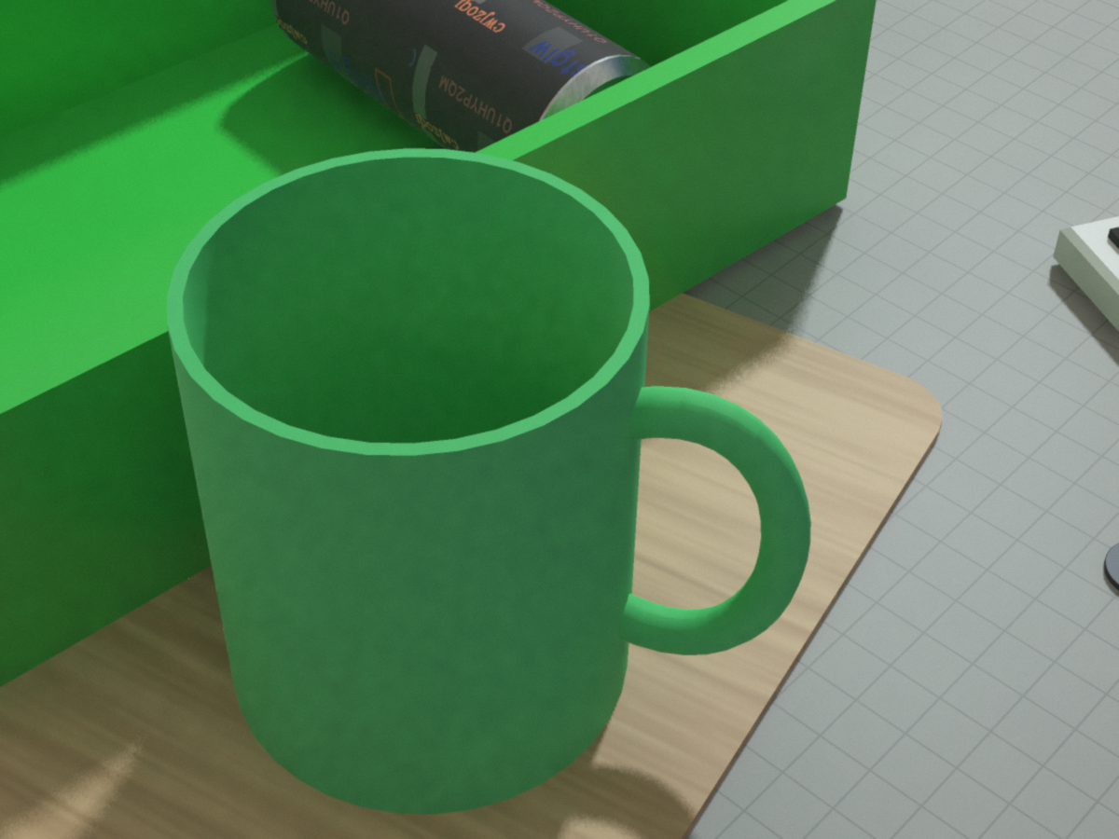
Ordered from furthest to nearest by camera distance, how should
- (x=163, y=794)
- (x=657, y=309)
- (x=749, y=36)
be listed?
(x=657, y=309), (x=749, y=36), (x=163, y=794)

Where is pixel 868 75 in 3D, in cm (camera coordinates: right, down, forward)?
(10.4, -11.6, 59.7)

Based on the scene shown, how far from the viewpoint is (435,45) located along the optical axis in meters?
0.52

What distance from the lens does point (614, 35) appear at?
1.899 feet

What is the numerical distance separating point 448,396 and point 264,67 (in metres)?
0.21

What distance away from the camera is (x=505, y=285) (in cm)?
38.8

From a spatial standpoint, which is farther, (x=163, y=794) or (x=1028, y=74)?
(x=1028, y=74)

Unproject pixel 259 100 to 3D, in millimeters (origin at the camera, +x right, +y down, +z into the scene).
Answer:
(-97, -103, 572)

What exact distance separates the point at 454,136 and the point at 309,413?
0.14 metres

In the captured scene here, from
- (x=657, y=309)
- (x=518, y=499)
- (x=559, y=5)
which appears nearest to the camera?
(x=518, y=499)

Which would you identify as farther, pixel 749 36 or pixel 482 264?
pixel 749 36

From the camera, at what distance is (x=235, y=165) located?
21.47 inches

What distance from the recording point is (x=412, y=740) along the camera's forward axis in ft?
1.19

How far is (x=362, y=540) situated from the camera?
0.32m

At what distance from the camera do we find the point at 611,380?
0.32 metres

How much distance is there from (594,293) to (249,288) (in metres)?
0.07

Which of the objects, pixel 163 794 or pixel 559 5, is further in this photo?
pixel 559 5

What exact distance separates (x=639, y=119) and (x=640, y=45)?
0.422ft

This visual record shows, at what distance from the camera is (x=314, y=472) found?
0.31m

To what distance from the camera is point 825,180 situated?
528mm

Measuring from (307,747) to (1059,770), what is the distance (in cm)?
16.5

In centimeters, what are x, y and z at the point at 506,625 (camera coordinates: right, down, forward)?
(-1.0, 4.0, 34.2)

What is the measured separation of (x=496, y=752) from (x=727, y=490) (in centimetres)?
11.1
